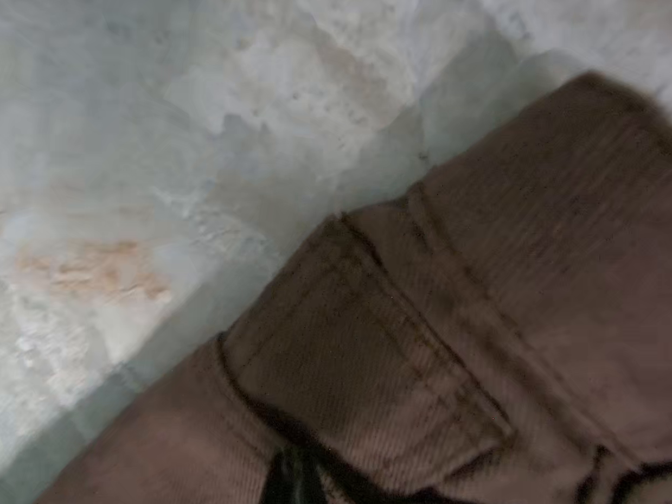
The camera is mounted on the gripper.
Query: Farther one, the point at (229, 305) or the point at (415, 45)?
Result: The point at (229, 305)
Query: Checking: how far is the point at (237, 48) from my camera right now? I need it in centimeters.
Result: 8.4 cm
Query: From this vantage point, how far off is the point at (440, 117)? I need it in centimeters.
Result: 8.5 cm
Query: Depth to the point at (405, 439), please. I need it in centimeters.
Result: 9.0 cm
